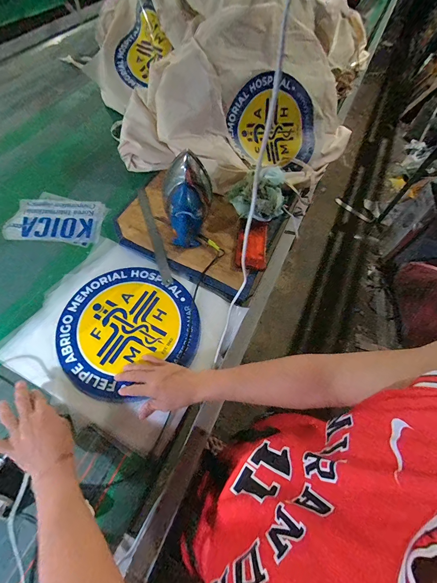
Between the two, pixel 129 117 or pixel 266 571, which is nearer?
pixel 266 571

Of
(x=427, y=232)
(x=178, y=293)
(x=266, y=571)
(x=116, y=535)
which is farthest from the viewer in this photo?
(x=427, y=232)

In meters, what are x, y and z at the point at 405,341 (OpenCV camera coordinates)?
(1.083, 0.288, 1.656)

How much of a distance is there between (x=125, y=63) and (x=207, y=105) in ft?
1.222

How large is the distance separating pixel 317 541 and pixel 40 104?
1.327m

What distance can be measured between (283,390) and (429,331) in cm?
152.4

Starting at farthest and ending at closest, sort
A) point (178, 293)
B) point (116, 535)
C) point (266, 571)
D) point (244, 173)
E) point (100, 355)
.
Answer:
point (244, 173)
point (178, 293)
point (100, 355)
point (116, 535)
point (266, 571)

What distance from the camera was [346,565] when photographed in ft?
0.637

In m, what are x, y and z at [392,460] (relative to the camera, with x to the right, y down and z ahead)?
(0.139, 0.134, 0.227)

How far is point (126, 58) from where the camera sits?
95.2 centimetres

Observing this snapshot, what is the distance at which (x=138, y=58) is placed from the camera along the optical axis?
0.956 metres

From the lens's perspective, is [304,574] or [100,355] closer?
[304,574]

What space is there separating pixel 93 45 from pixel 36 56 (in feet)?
0.737

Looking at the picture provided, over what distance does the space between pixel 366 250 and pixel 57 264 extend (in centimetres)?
183.8

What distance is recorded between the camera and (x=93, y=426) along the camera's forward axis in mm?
519

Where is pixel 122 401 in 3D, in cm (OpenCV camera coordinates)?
(-18.3, 20.9, 54.2)

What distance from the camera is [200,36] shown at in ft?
2.525

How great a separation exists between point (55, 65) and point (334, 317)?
183.1 centimetres

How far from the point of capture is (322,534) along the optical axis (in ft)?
0.758

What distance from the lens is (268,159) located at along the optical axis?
0.873m

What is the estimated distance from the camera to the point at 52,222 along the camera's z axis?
738mm

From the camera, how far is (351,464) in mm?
262

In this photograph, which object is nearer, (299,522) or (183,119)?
(299,522)
